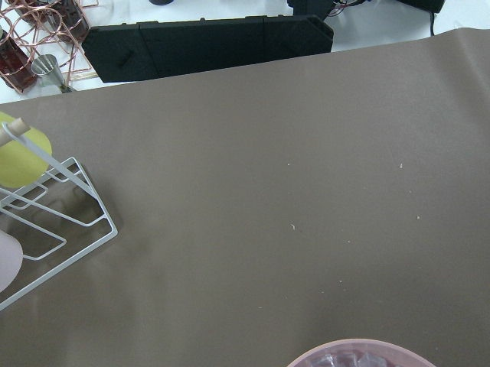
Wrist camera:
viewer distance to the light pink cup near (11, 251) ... 14 inches
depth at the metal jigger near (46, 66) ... 22 inches
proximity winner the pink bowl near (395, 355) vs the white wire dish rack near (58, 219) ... The pink bowl
